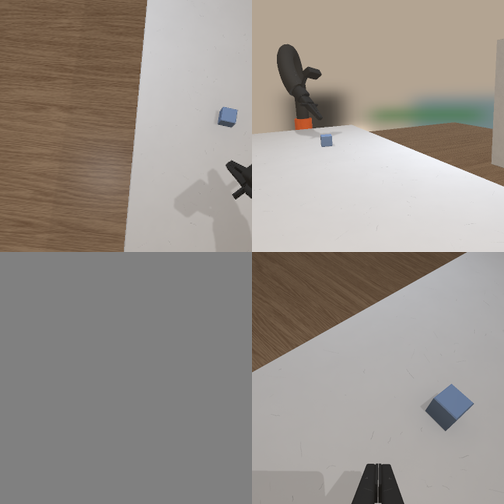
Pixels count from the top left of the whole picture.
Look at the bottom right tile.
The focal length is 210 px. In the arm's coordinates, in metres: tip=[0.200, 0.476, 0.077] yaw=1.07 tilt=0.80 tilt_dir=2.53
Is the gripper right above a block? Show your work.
Block: at (448, 407)
Spot straight below the gripper: (369, 487)
Error right in the image ≈ 0.078 m
Error up in the image ≈ 0.076 m
Image right, in the arm's axes = (cos(yaw), sin(yaw)) = (cos(1.07), sin(1.07)) = (0.480, 0.877)
Image up, in the arm's axes = (-sin(yaw), cos(yaw)) = (-0.877, 0.480)
Move = error right * image right + error up * image up = 0.078 * (0.480, 0.877) + 0.076 * (-0.877, 0.480) = (-0.029, 0.105) m
Target = tip + move = (0.200, 0.476) + (-0.029, 0.105) = (0.171, 0.581) m
Distance to move = sqrt((-0.029)^2 + 0.105^2) = 0.109 m
Lined up (within 0.02 m)? 0.109 >= 0.02, so no
